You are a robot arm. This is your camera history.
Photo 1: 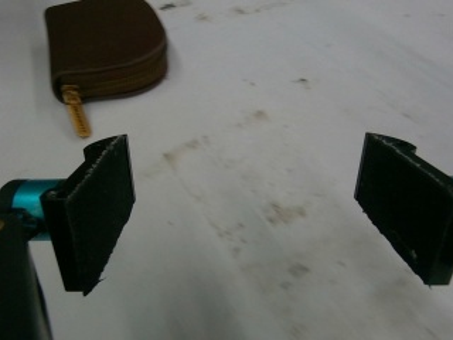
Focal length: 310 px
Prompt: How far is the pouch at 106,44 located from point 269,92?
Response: Best guess: 4.7 inches.

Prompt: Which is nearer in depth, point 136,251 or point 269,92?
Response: That would be point 136,251.

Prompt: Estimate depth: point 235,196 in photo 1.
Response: The depth is 6.7 inches.

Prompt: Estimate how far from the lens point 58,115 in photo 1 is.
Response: Around 8.3 inches.

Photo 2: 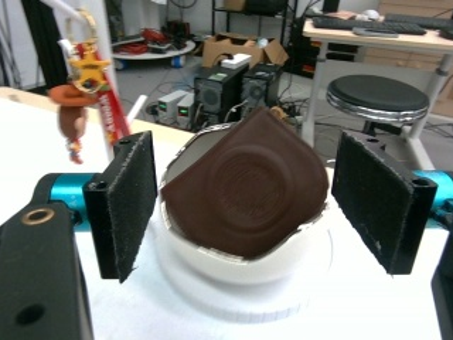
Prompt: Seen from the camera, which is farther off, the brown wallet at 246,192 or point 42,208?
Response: The brown wallet at 246,192 is deeper.

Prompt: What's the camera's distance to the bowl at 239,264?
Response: It's roughly 7.8 inches from the lens.

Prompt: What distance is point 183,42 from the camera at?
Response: 122.0 inches from the camera.

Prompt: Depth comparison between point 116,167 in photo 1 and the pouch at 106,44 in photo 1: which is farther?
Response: I think the pouch at 106,44 in photo 1.

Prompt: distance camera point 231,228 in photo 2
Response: The depth is 8.4 inches.

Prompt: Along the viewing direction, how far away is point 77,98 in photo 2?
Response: Roughly 9.9 inches from the viewpoint.

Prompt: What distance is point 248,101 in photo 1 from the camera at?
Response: It's roughly 8.6 inches from the lens.

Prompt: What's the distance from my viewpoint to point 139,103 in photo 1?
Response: I'd estimate 8.6 inches.

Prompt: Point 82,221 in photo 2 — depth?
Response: About 3.1 inches from the camera.

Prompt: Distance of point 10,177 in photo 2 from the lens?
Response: It's roughly 14.5 inches from the lens.

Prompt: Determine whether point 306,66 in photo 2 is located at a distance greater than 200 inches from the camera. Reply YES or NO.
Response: NO

